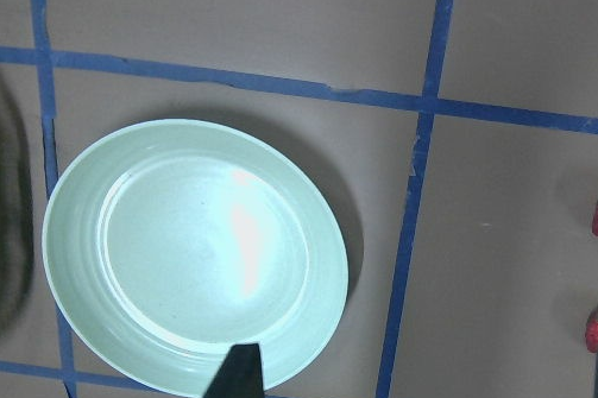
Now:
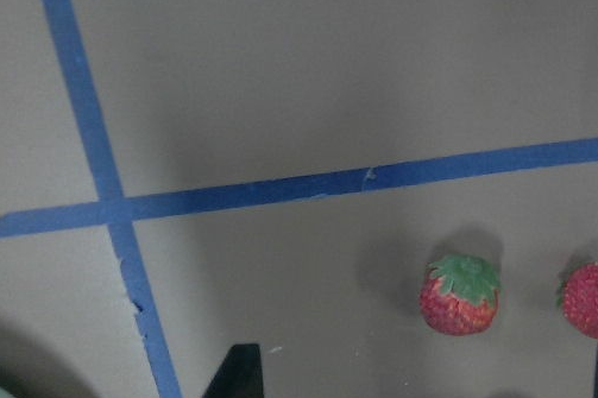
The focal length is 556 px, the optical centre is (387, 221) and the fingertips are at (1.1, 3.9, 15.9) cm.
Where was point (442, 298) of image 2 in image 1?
out of view
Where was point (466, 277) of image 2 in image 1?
out of view
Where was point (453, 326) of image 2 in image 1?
out of view
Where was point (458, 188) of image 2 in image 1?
out of view
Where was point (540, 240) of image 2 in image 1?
out of view
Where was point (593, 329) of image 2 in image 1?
out of view
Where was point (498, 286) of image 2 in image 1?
out of view
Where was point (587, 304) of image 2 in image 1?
out of view
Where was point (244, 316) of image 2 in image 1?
[474, 196]
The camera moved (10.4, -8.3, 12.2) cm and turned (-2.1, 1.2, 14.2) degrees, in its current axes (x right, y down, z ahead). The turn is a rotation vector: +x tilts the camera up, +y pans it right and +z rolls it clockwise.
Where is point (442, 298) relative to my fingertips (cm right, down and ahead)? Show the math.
Same point in image 1: out of view, so can't triangulate
Depth by eye ≈ 21.3 cm
Right of the camera = (x - centre x) · depth / focal length = (442 - 387) · 21.3 / 556 = 2.1 cm
Down from the camera = (y - centre y) · depth / focal length = (298 - 221) · 21.3 / 556 = 2.9 cm
Offset = (right, down, depth) - fingertips = (2.1, 2.9, 21.3) - (1.1, 3.9, 15.9) = (1.0, -1.0, 5.4) cm
Between the fingers? no
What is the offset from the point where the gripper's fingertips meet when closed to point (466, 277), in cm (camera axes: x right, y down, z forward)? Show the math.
Same point in image 1: out of view, so can't triangulate
Depth by eye ≈ 21.2 cm
Right of the camera = (x - centre x) · depth / focal length = (466 - 387) · 21.2 / 556 = 3.0 cm
Down from the camera = (y - centre y) · depth / focal length = (277 - 221) · 21.2 / 556 = 2.1 cm
Offset = (right, down, depth) - fingertips = (3.0, 2.1, 21.2) - (1.1, 3.9, 15.9) = (1.9, -1.8, 5.3) cm
Between the fingers? no
